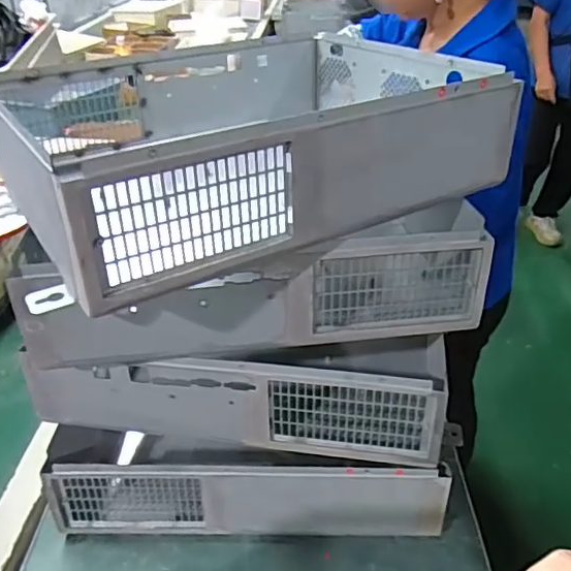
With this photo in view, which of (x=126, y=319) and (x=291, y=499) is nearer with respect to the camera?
(x=126, y=319)

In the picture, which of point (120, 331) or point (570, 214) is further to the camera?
point (570, 214)

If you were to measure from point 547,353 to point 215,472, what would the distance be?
153.7cm

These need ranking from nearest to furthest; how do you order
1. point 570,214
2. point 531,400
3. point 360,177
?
point 360,177
point 531,400
point 570,214

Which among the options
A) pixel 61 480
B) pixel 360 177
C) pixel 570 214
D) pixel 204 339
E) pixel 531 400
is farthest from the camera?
pixel 570 214

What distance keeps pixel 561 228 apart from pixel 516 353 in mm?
821

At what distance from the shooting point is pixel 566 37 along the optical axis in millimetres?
1961

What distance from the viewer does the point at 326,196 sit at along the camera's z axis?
45.6cm

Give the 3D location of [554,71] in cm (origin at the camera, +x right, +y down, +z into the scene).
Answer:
(92.8, -73.6, 199.5)

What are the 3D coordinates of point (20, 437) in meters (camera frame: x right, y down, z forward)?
(-0.345, 0.197, 0.753)

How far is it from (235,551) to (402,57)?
1.869ft

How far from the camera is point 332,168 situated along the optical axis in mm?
449

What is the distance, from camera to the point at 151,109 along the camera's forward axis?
66.2 centimetres

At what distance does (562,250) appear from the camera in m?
2.430

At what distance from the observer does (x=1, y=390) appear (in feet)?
2.745

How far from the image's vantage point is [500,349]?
189.2 centimetres

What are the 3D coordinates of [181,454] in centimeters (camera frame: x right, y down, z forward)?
(-13.6, 22.1, 75.8)

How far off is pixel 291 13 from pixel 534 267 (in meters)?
1.362

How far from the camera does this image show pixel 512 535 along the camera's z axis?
1409 millimetres

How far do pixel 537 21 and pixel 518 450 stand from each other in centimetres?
142.8

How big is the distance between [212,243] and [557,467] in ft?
5.021

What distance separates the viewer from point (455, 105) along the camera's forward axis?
0.485 meters

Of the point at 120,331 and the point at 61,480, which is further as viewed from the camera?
the point at 61,480
